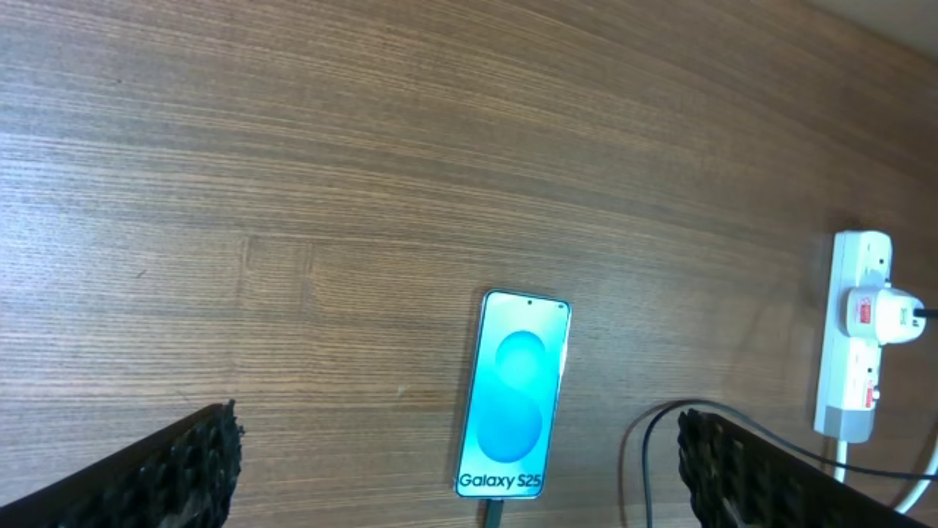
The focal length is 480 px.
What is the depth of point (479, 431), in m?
0.333
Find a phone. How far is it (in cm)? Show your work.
Location: (525, 320)
Edge pixels: (498, 497), (529, 296)
Size in the image = √((529 − 498)² + (497 − 296)²) = 203 px
Real size ≈ 14.5 cm
Depth = focal length × real size ÷ size in the image = 480 × 14.5 ÷ 203 = 34.3 cm
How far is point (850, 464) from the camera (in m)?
0.495
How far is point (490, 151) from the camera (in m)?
0.341
